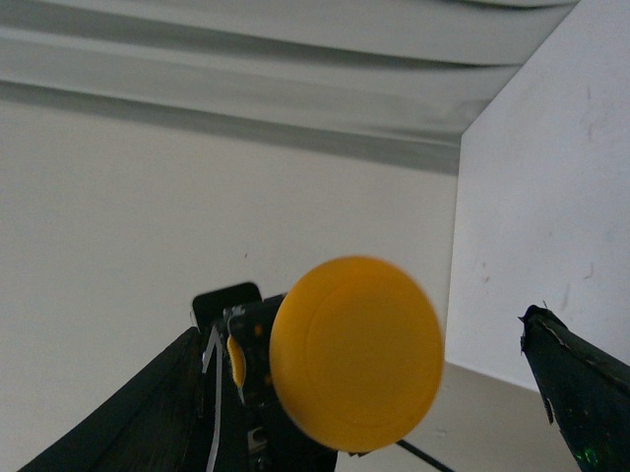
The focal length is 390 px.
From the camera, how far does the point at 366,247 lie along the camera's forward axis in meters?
0.812

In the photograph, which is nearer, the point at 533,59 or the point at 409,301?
the point at 409,301

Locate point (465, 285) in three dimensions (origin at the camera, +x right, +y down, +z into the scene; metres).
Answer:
(0.279, 0.084, 0.729)

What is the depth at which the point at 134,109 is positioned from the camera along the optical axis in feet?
2.695

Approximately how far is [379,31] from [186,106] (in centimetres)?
43.9

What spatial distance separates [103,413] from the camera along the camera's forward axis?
0.070m

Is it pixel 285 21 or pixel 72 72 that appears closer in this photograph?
pixel 285 21

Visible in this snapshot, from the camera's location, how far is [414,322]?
83 mm

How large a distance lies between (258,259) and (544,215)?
1.676 feet

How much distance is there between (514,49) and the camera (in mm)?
573

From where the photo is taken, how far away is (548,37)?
54.9 cm

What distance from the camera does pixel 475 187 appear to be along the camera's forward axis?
0.738 metres

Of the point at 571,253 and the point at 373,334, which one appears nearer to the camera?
the point at 373,334

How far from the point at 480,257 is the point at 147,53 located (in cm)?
65.0

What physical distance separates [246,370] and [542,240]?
0.519 meters

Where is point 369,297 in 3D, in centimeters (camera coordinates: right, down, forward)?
(1.1, 1.2, 8.1)

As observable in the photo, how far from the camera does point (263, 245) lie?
2.631 feet

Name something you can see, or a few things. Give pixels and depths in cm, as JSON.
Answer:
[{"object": "round yellow cap", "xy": [354, 348], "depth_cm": 8.0}]
